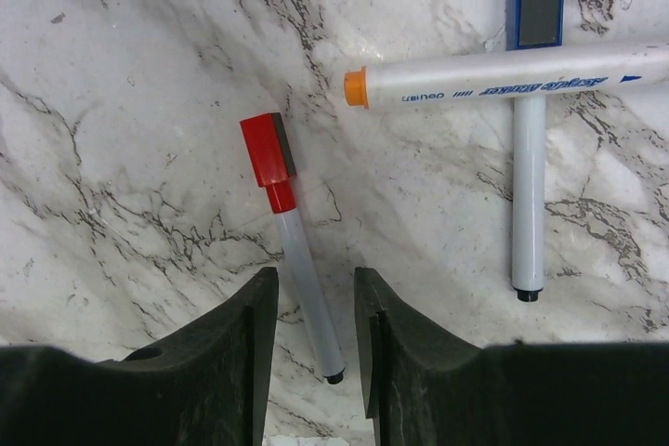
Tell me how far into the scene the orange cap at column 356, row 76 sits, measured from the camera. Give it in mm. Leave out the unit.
120
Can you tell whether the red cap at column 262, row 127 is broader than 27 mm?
no
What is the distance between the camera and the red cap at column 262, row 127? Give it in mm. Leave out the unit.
135
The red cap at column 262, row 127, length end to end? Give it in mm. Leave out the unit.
33
